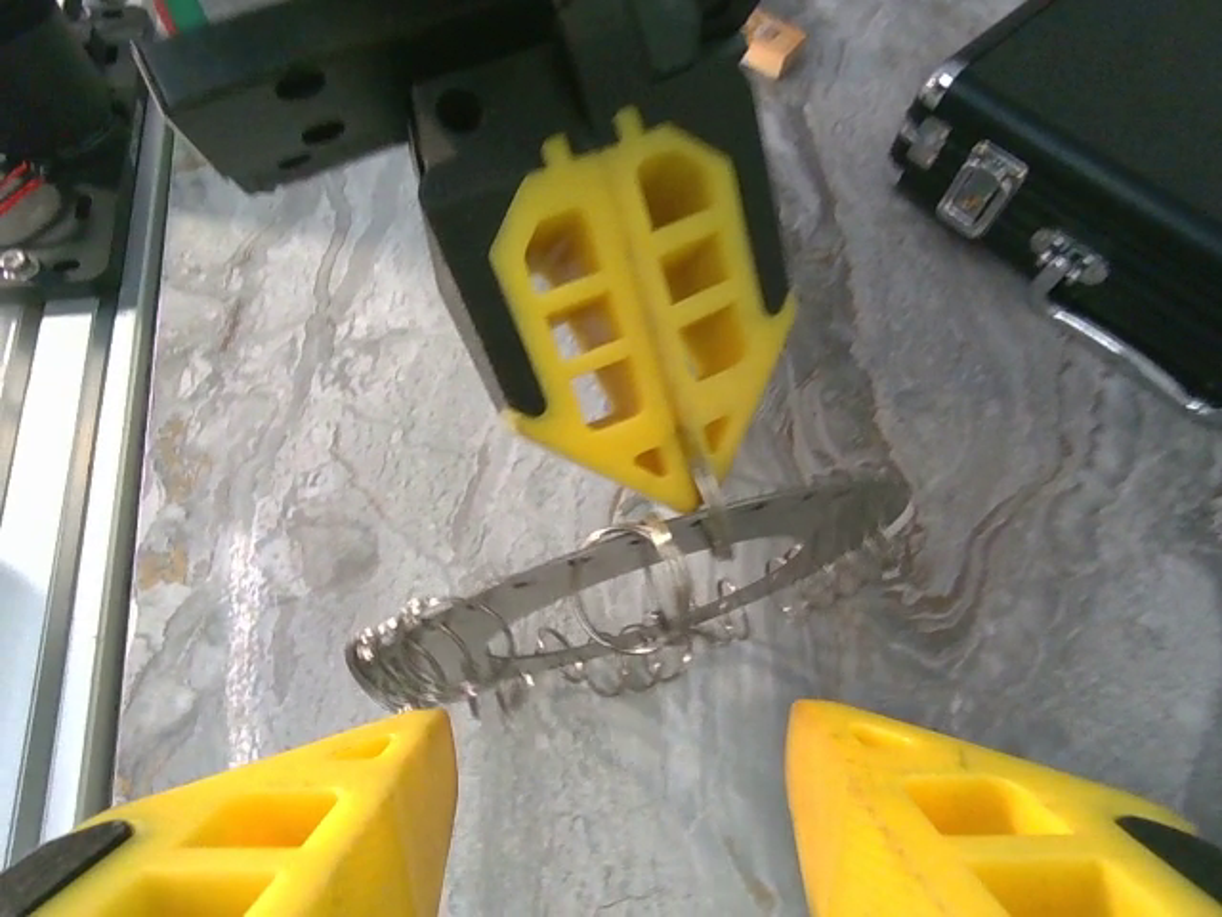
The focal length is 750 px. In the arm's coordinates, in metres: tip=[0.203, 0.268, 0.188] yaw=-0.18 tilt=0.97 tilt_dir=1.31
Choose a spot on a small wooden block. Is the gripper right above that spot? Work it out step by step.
Small wooden block: pixel (774, 42)
Where the gripper would land: (566, 831)
Offset right in the image ~ 0.110 m
Offset up in the image ~ 0.399 m
Image right, in the arm's axes = (cos(yaw), sin(yaw)) = (cos(-0.18), sin(-0.18)) = (0.984, -0.179)
Image up, in the arm's axes = (-sin(yaw), cos(yaw)) = (0.179, 0.984)
Move = offset right * image right + offset up * image up = 0.110 * (0.984, -0.179) + 0.399 * (0.179, 0.984) = (0.180, 0.373) m
New position = tip + move = (0.203, 0.268) + (0.180, 0.373) = (0.383, 0.641) m
Distance to move = sqrt(0.180**2 + 0.373**2) = 0.414 m
Lined up (within 0.02 m)? 0.414 >= 0.02, so no
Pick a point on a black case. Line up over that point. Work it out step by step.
Black case: pixel (1062, 142)
Where the gripper would land: (566, 831)
Offset right in the image ~ 0.204 m
Offset up in the image ~ 0.257 m
Image right, in the arm's axes = (cos(yaw), sin(yaw)) = (cos(-0.18), sin(-0.18)) = (0.984, -0.179)
Image up, in the arm's axes = (-sin(yaw), cos(yaw)) = (0.179, 0.984)
Move = offset right * image right + offset up * image up = 0.204 * (0.984, -0.179) + 0.257 * (0.179, 0.984) = (0.247, 0.216) m
New position = tip + move = (0.203, 0.268) + (0.247, 0.216) = (0.450, 0.484) m
Distance to move = sqrt(0.247**2 + 0.216**2) = 0.328 m
Lined up before moving (within 0.02 m)? 0.328 >= 0.02, so no
